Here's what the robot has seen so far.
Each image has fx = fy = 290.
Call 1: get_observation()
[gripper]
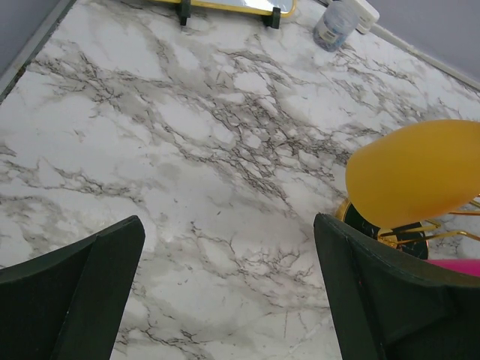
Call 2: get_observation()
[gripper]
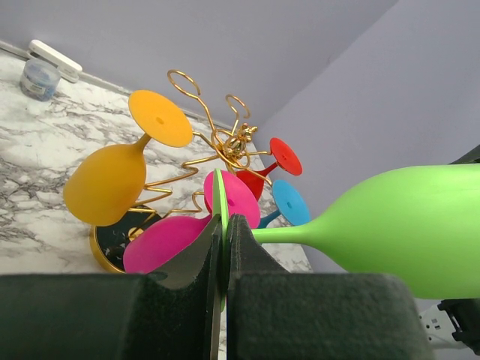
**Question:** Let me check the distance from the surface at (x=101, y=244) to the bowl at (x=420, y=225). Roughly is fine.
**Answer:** 477 mm.

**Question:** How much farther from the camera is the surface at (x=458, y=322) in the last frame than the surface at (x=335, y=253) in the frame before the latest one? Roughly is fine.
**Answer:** 352 mm.

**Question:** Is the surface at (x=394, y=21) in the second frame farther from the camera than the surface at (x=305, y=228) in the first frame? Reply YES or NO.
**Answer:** YES.

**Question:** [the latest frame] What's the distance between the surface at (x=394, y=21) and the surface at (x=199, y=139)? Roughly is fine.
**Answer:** 694 mm.

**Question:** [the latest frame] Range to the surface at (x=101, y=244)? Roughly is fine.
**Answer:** 487 mm.

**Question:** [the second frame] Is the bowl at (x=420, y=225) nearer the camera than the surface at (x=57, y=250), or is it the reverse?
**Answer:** The bowl at (x=420, y=225).

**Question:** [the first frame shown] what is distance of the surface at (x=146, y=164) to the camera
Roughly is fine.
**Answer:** 358 mm.

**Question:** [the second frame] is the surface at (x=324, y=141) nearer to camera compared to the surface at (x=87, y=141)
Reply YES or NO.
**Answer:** NO.

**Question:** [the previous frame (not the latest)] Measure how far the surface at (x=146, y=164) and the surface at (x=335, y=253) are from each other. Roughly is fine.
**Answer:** 289 mm.

